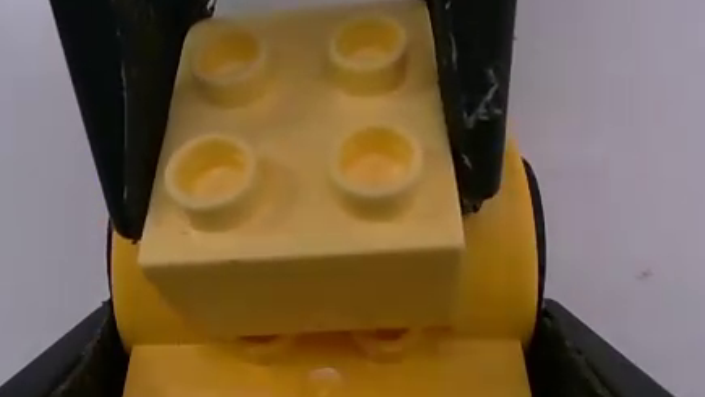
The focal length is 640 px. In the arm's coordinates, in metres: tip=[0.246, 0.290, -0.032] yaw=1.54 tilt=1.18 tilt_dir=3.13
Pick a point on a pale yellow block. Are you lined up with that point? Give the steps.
Pale yellow block: pixel (305, 174)
Going straight down, the gripper lands at: (330, 341)
Gap right in the picture ≈ 0.000 m
Gap up in the picture ≈ 0.003 m
Picture right, in the arm's axes = (cos(yaw), sin(yaw)) = (cos(1.54), sin(1.54)) = (0.031, 1.000)
Picture up, in the arm's axes = (-sin(yaw), cos(yaw)) = (-1.000, 0.031)
Move = gap right · picture right + gap up · picture up = 0.000 · (0.031, 1.000) + 0.003 · (-1.000, 0.031) = (-0.003, 0.000) m
Target = tip + move = (0.246, 0.290) + (-0.003, 0.000) = (0.243, 0.290) m
Distance to move = √((-0.003)² + 0.000²) = 0.003 m
Lined up (within 0.02 m)? 0.003 < 0.02, so yes
